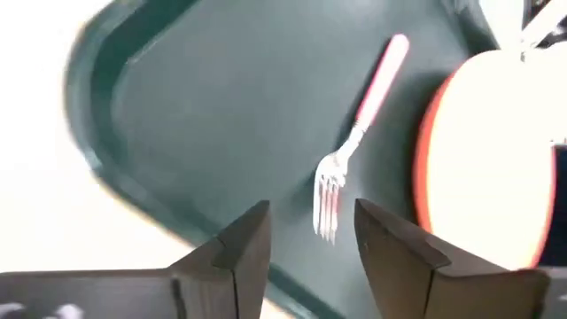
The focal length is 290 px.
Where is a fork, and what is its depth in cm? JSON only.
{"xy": [356, 140], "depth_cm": 23.5}
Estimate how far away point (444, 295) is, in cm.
5.5
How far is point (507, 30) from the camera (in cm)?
36.1
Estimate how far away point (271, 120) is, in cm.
19.9
